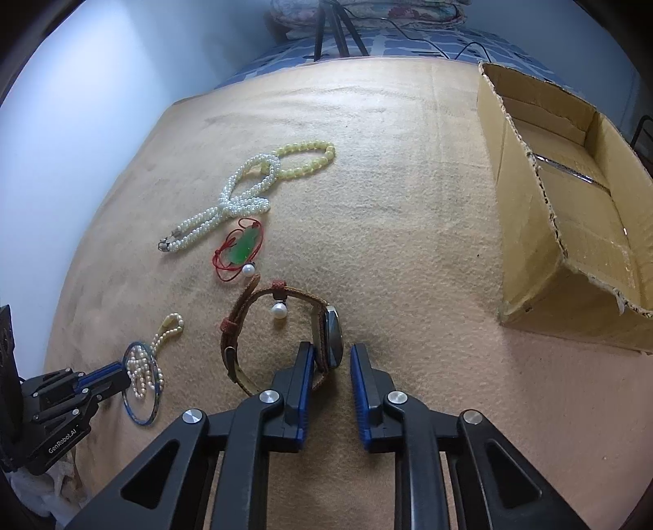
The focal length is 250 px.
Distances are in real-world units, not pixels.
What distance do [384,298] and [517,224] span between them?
83mm

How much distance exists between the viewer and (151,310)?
0.173 m

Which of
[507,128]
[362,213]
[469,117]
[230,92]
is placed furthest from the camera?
[230,92]

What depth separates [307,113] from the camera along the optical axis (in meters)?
0.242

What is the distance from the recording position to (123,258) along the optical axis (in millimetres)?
216

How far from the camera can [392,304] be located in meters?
0.132

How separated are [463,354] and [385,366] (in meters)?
0.042

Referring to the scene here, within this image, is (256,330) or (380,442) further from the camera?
(256,330)

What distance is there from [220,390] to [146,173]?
0.367 metres

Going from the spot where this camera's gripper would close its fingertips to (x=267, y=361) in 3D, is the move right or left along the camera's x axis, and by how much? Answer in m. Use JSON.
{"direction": "left", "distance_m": 0.035}

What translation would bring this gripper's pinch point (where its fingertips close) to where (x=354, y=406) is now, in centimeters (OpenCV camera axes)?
(1.2, 2.5, -1.5)

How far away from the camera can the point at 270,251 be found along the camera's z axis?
165mm

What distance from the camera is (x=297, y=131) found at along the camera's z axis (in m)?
0.227

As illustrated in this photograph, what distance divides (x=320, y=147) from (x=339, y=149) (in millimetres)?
18

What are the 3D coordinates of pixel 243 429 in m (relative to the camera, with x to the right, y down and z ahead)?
(-0.024, 0.042, 0.060)

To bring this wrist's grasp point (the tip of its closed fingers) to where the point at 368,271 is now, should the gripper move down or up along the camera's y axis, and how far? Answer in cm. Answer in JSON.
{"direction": "up", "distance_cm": 4.3}

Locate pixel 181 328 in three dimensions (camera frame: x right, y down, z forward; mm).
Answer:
(-104, 32, 156)

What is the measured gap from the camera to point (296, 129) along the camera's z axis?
230mm

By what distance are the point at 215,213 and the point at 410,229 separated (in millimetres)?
159

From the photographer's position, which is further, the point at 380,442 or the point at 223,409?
the point at 223,409

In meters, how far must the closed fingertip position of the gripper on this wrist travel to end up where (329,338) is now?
0.017

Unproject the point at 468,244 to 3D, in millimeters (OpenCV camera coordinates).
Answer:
(86, -24, 135)

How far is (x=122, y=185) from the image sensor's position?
0.310 metres

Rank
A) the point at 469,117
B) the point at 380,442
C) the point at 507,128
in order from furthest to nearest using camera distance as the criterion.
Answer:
the point at 469,117 > the point at 507,128 > the point at 380,442

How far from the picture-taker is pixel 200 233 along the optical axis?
0.188 m

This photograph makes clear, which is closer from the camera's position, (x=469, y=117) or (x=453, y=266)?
(x=453, y=266)

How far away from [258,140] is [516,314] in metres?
0.279
